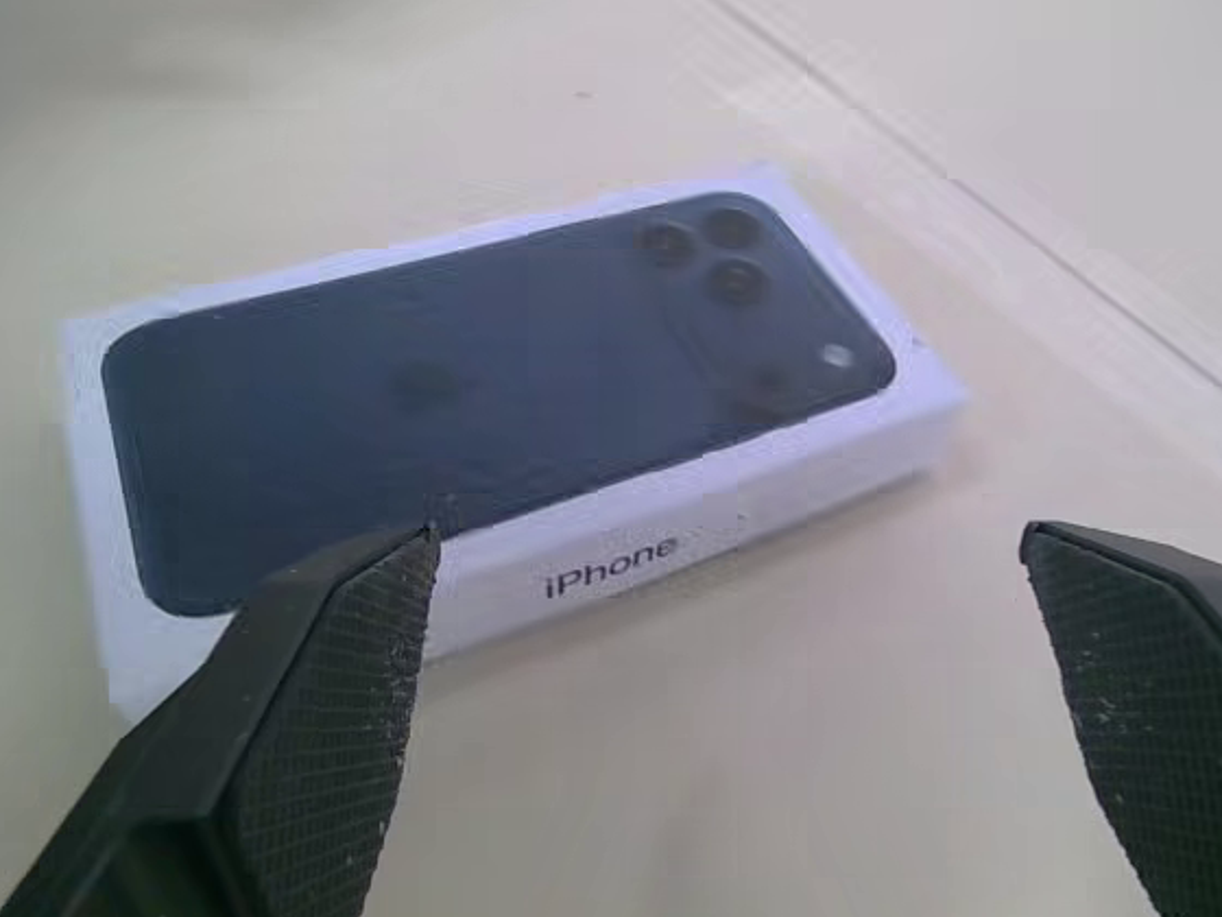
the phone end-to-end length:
16.0 cm
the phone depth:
17.7 cm
